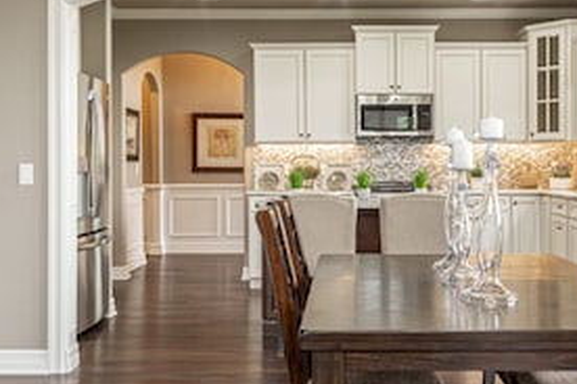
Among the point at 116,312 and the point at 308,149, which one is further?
the point at 308,149

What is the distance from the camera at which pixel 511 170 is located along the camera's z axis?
8930mm

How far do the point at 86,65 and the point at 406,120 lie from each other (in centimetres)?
329

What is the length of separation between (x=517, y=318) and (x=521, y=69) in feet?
22.4

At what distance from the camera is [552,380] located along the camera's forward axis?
2606mm

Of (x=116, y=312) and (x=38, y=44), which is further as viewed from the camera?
(x=116, y=312)

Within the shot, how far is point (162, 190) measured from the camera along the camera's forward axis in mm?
11714

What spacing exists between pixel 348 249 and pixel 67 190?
181 centimetres

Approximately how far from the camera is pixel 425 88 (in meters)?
8.66

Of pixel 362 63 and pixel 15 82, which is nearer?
pixel 15 82

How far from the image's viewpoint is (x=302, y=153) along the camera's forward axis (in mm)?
9140

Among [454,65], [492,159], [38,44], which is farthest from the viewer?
[454,65]

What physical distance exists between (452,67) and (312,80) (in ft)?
4.78

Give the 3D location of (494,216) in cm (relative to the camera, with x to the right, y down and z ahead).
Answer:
(66, 8, 266)

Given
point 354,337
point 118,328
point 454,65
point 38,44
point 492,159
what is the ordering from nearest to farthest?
point 354,337 → point 492,159 → point 38,44 → point 118,328 → point 454,65

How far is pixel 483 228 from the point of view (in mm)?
2676

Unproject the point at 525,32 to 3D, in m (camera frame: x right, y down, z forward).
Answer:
(2.43, -1.64, 8.55)

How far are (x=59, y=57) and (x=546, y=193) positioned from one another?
4.73m

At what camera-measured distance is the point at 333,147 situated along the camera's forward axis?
29.8ft

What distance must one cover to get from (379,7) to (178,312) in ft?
12.9

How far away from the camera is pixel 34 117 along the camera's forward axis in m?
5.00

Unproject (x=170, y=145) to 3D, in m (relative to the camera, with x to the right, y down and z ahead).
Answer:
(-1.64, -0.66, 11.99)

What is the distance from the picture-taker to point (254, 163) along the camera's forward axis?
917 cm
